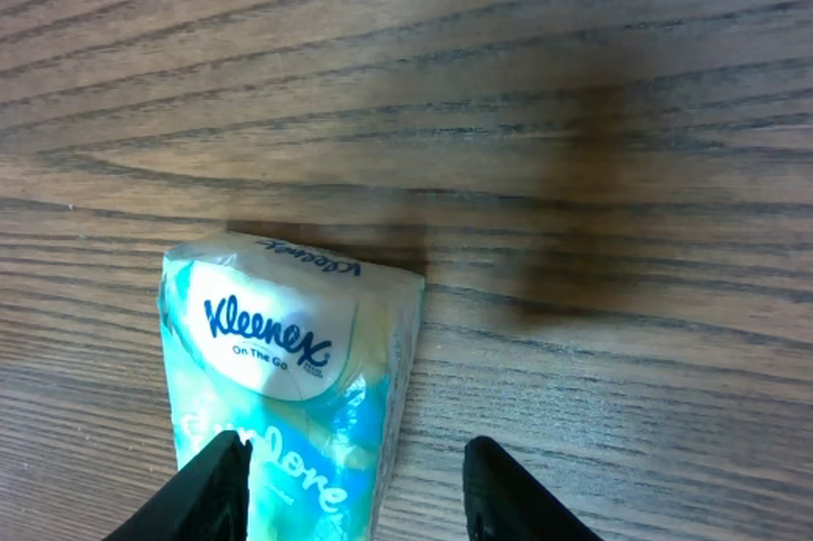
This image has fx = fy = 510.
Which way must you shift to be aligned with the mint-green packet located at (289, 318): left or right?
For the mint-green packet located at (289, 318), it's left.
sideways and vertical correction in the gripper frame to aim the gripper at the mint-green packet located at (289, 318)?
Move 1.5 cm to the left and 2.5 cm up.
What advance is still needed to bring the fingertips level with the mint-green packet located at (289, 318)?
1.1 cm or so.
